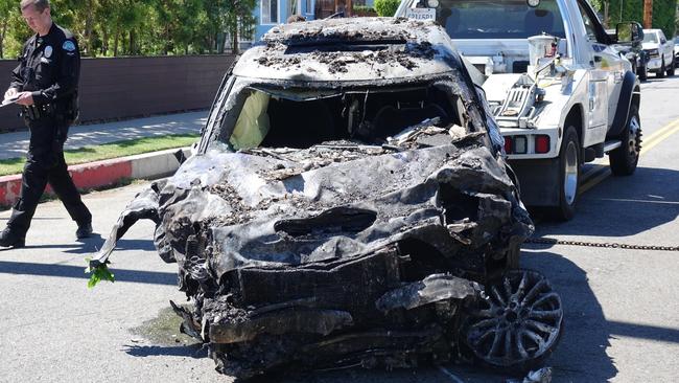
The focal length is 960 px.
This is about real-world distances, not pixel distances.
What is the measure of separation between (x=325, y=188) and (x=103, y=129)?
11774 mm

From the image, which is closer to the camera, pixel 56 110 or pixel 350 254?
pixel 350 254

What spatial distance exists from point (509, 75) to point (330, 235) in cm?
524

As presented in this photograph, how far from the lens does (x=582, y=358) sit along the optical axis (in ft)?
18.2

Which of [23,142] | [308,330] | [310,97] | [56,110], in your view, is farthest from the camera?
[23,142]

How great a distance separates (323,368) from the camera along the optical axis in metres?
5.06

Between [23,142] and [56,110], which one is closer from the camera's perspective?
[56,110]

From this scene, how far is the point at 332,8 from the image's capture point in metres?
45.4

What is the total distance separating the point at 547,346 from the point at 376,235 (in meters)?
1.12

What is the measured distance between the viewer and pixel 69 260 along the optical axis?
321 inches

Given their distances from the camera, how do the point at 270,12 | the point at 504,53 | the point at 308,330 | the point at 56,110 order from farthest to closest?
the point at 270,12 → the point at 504,53 → the point at 56,110 → the point at 308,330

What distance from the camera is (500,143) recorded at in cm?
637

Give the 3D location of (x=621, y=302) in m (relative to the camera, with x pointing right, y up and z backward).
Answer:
(1.97, -0.78, -6.74)

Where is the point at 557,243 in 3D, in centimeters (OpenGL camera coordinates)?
(189, -45, -835)

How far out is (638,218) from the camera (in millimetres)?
9797

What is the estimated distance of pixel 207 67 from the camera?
68.5 feet

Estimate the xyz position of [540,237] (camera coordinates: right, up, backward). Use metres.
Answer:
(1.85, -0.42, -8.84)

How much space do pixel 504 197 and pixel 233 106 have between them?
228 centimetres

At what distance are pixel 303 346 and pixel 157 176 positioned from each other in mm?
8731

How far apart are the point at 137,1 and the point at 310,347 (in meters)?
15.3

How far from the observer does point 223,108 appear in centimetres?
676

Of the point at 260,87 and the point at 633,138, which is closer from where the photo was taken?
the point at 260,87

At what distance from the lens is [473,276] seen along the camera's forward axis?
17.0ft
